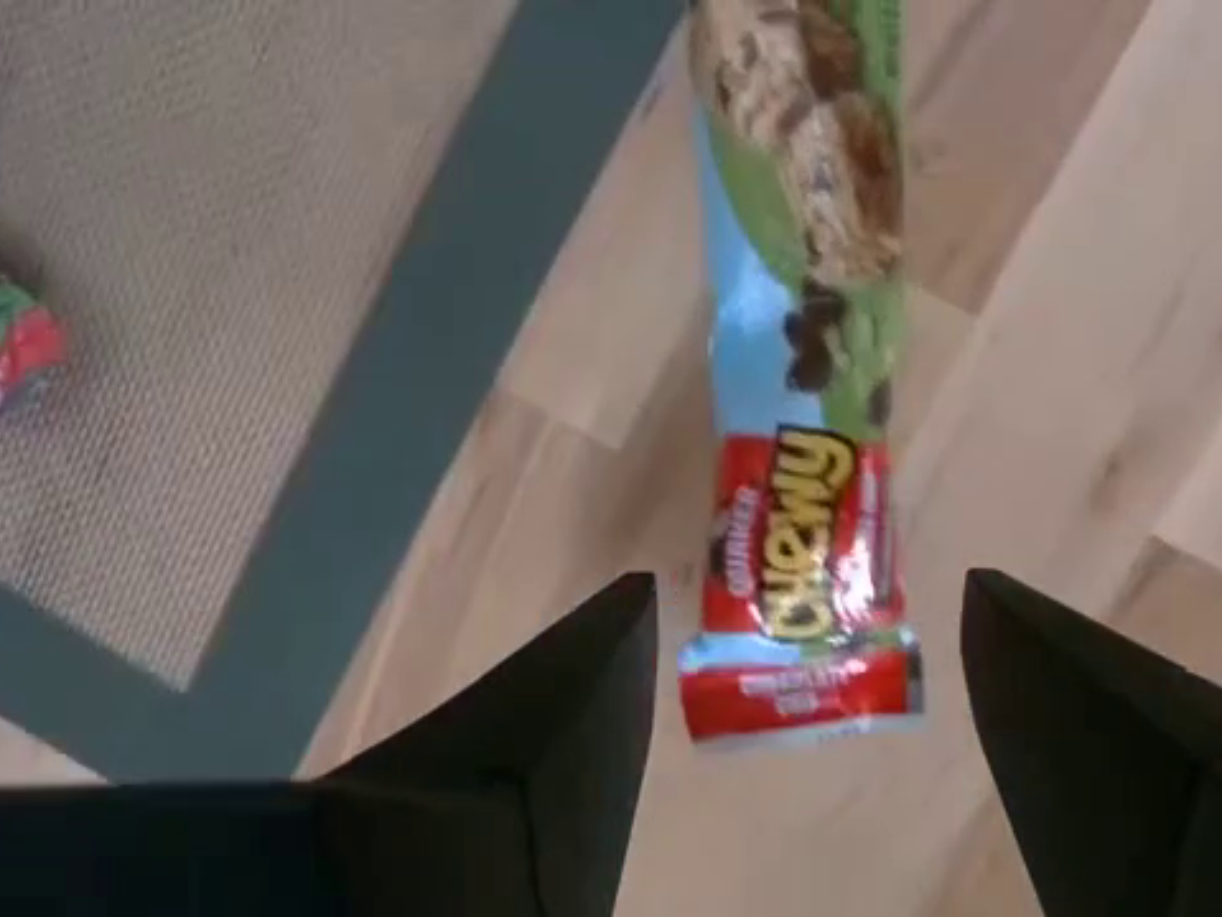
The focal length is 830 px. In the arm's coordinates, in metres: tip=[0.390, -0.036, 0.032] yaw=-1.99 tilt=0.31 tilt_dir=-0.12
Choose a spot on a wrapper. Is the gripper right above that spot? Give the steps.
Wrapper: pixel (800, 663)
Where the gripper would land: (810, 575)
Offset right in the picture: about -0.001 m
Offset up in the picture: about -0.015 m
Picture right, in the arm's axes = (cos(yaw), sin(yaw)) = (cos(-1.99), sin(-1.99)) = (-0.407, -0.913)
Picture up, in the arm's axes = (-sin(yaw), cos(yaw)) = (0.913, -0.407)
Move = offset right * picture right + offset up * picture up = -0.001 * (-0.407, -0.913) + (-0.015) * (0.913, -0.407) = (-0.013, 0.007) m
Goal = tip + move = (0.390, -0.036) + (-0.013, 0.007) = (0.377, -0.029) m
Distance to move = sqrt((-0.013)^2 + 0.007^2) = 0.015 m
Lined up (within 0.02 m)? 0.015 < 0.02, so yes
